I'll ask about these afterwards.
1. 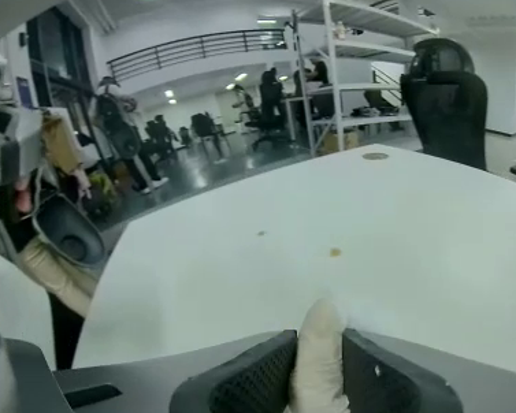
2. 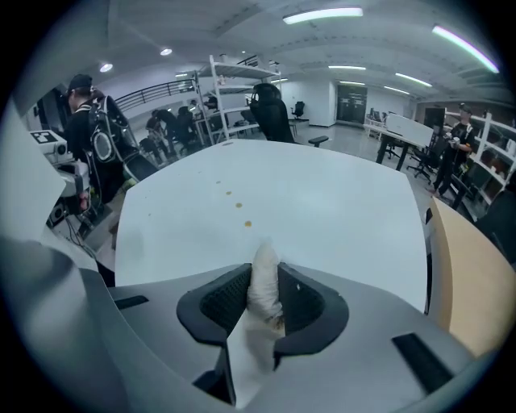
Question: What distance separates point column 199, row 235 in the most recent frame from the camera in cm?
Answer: about 15.6 centimetres

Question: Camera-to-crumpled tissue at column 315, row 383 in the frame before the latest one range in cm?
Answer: about 8.2 centimetres

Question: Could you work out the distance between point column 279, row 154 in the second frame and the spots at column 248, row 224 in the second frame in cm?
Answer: about 26.3 centimetres

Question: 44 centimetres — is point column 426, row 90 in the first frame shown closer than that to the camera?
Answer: no

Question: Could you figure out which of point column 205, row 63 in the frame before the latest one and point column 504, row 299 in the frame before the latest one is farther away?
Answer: point column 205, row 63 in the frame before the latest one

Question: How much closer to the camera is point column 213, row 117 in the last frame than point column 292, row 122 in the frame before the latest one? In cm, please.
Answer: 117.9 centimetres

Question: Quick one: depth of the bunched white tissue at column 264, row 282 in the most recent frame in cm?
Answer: about 9.8 centimetres

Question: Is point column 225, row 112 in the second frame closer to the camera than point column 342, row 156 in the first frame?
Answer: no

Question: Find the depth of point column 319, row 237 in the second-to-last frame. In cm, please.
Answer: about 19.6 centimetres

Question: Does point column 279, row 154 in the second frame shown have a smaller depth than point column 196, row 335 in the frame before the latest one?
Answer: no

